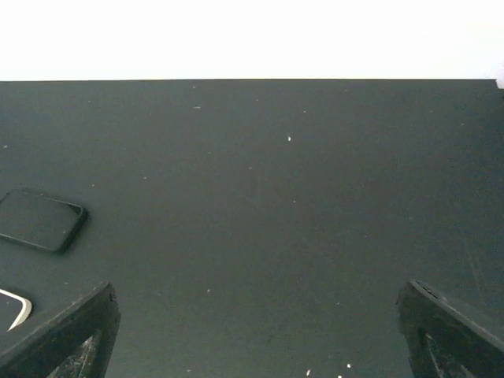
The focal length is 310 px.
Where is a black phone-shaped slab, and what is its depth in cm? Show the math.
Location: (39, 220)
Edges: (31, 247), (47, 197)
Size in the image = √((47 - 31)² + (247 - 197)²) = 52 px
Physical size ≈ 7.9 cm
Distance = focal length × physical size / size in the image = 310 × 7.9 / 52 = 47.1 cm
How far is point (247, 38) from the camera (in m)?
0.50
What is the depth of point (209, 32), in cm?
50.6
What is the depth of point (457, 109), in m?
0.45
